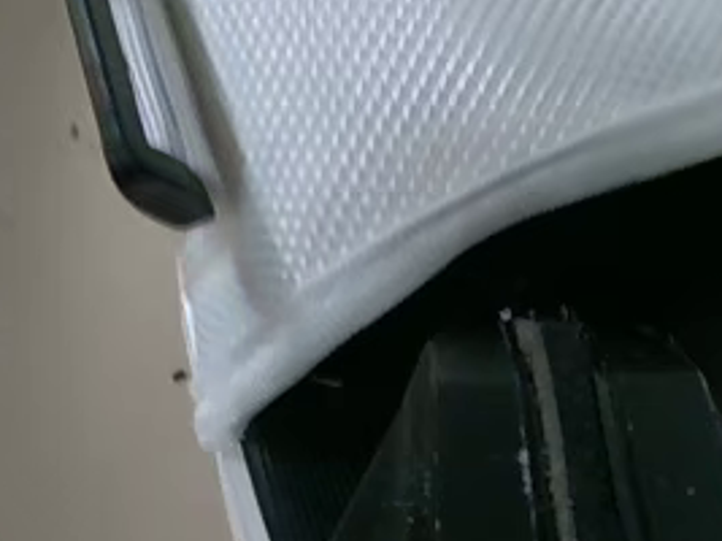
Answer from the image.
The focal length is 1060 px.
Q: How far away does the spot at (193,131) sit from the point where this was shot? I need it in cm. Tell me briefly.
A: About 10.0 centimetres from the camera.
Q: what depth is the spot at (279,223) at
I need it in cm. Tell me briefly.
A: Close to 9.5 centimetres.
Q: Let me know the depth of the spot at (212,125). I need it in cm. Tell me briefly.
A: The spot at (212,125) sits about 10.4 centimetres away.
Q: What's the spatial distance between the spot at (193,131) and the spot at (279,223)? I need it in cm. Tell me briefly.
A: They're about 1.3 centimetres apart.
